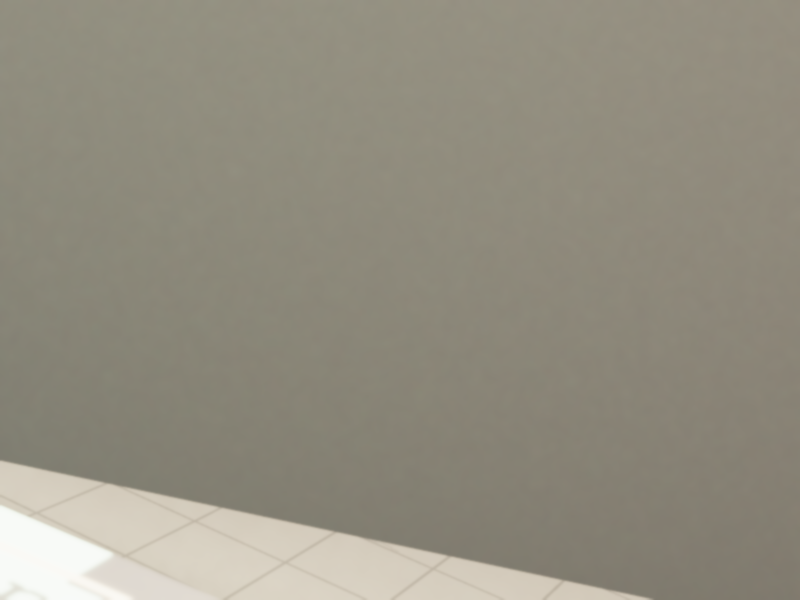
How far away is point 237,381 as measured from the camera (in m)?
0.341

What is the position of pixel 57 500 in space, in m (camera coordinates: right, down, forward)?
(-0.084, 0.049, 0.336)

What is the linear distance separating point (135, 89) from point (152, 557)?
110 millimetres

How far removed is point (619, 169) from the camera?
12.68 inches

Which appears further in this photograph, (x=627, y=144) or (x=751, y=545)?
(x=751, y=545)

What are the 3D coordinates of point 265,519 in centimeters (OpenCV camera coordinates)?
(-3.4, 5.6, 34.9)

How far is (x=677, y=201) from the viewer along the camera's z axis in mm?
323

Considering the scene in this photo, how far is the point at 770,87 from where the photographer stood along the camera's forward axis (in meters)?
0.315

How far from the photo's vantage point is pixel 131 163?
32.7 centimetres

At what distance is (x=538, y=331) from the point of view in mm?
334

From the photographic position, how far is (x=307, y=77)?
0.320m

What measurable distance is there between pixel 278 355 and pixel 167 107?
0.066 metres

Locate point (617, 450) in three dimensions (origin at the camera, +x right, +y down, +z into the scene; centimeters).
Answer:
(5.4, 3.8, 34.1)

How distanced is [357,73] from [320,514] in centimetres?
11.3

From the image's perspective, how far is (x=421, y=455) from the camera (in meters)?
0.344

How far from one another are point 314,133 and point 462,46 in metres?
0.040

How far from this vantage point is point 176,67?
32.1 centimetres

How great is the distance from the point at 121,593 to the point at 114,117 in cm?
19.2

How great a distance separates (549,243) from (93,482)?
0.131 metres
